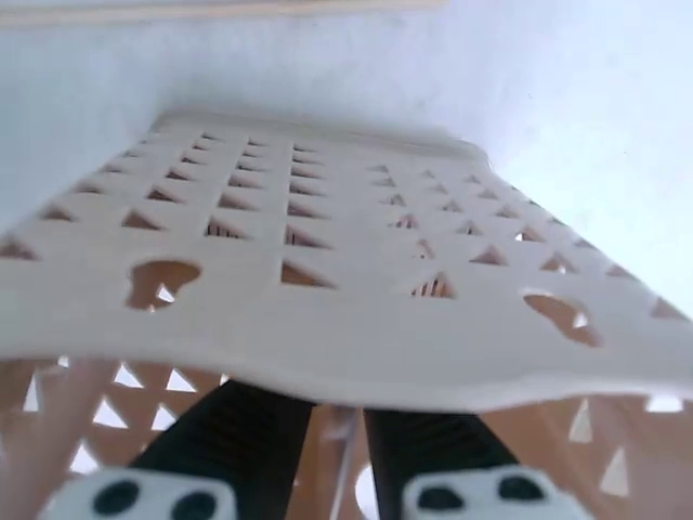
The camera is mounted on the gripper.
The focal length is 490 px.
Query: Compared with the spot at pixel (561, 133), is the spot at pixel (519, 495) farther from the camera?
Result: no
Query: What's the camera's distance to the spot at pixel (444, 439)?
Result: 8.9 cm
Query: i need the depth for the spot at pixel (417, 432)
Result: 9.1 cm
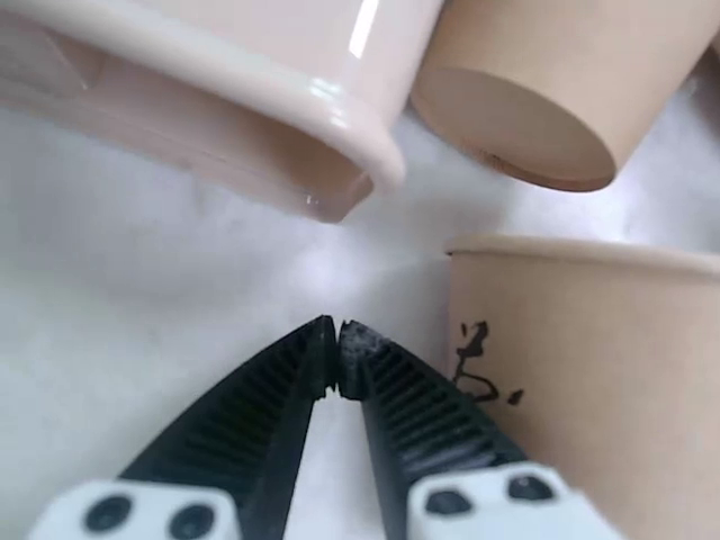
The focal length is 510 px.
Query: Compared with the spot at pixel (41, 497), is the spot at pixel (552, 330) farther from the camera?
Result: no
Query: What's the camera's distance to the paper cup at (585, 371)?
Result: 9.5 cm
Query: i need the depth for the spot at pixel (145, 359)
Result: 13.2 cm
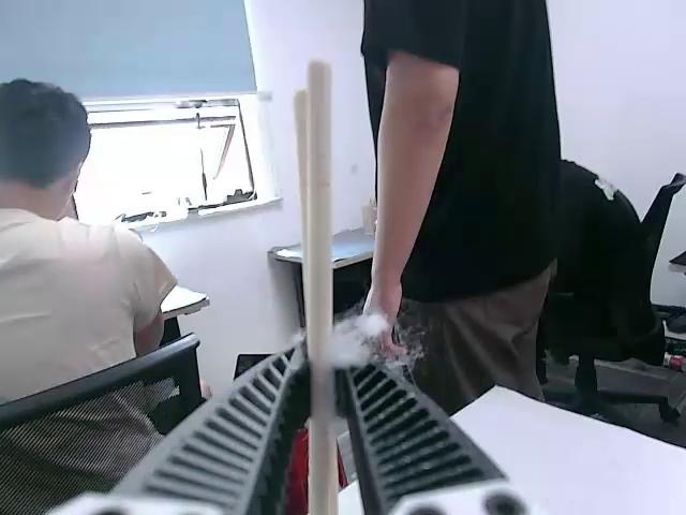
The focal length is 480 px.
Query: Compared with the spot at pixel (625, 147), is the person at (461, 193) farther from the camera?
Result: no
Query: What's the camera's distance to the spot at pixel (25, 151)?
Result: 75.4 cm
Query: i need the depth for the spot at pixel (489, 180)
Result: 77.9 cm
